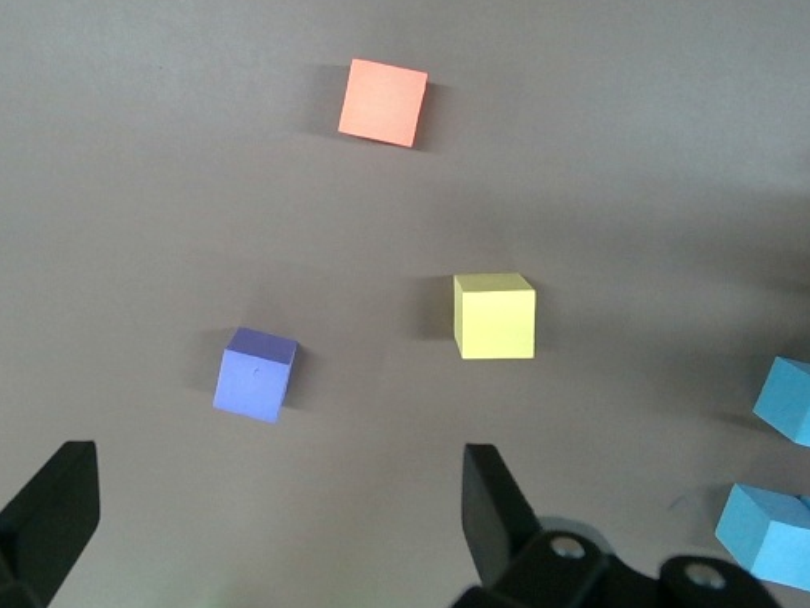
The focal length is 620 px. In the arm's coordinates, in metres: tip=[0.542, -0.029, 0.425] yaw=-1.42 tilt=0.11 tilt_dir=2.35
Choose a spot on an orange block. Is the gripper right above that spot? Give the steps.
Orange block: pixel (383, 101)
Going straight down, the gripper lands at: (348, 241)
Error right in the image: about 0.032 m
Error up in the image: about 0.124 m
Image right, in the arm's axes = (cos(yaw), sin(yaw)) = (cos(-1.42), sin(-1.42)) = (0.150, -0.989)
Image up, in the arm's axes = (-sin(yaw), cos(yaw)) = (0.989, 0.150)
Move = error right * image right + error up * image up = 0.032 * (0.150, -0.989) + 0.124 * (0.989, 0.150) = (0.127, -0.013) m
Goal = tip + move = (0.542, -0.029) + (0.127, -0.013) = (0.669, -0.042) m
Distance to move = sqrt(0.127^2 + (-0.013)^2) = 0.128 m
Lined up (within 0.02 m)? 0.128 >= 0.02, so no
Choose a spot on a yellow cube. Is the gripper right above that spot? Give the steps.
Yellow cube: pixel (493, 327)
Going straight down, the gripper lands at: (348, 241)
Error right in the image: about 0.126 m
Error up in the image: about -0.066 m
Image right, in the arm's axes = (cos(yaw), sin(yaw)) = (cos(-1.42), sin(-1.42)) = (0.150, -0.989)
Image up, in the arm's axes = (-sin(yaw), cos(yaw)) = (0.989, 0.150)
Move = error right * image right + error up * image up = 0.126 * (0.150, -0.989) + (-0.066) * (0.989, 0.150) = (-0.046, -0.135) m
Goal = tip + move = (0.542, -0.029) + (-0.046, -0.135) = (0.496, -0.164) m
Distance to move = sqrt((-0.046)^2 + (-0.135)^2) = 0.143 m
Lined up (within 0.02 m)? 0.143 >= 0.02, so no
